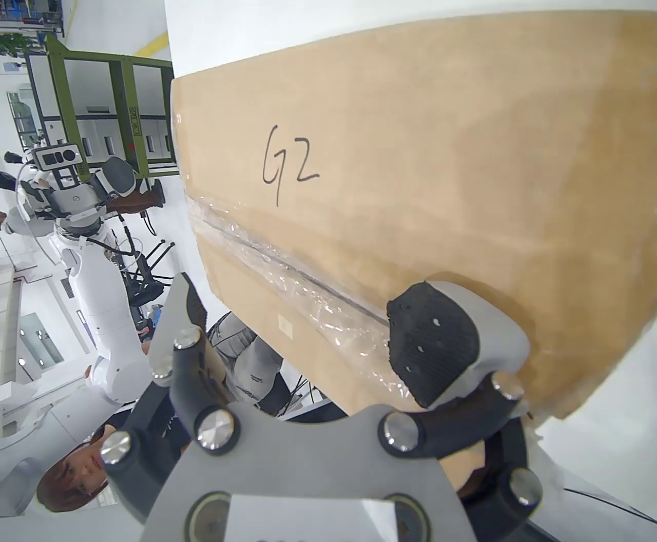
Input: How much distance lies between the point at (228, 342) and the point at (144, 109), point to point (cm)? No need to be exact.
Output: 164
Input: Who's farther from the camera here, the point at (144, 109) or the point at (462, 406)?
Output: point at (144, 109)
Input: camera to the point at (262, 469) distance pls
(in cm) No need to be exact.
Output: 5
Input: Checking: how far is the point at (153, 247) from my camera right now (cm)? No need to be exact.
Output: 335
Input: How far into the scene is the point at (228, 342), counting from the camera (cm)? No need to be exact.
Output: 102
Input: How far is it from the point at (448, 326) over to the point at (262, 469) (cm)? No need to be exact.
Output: 6
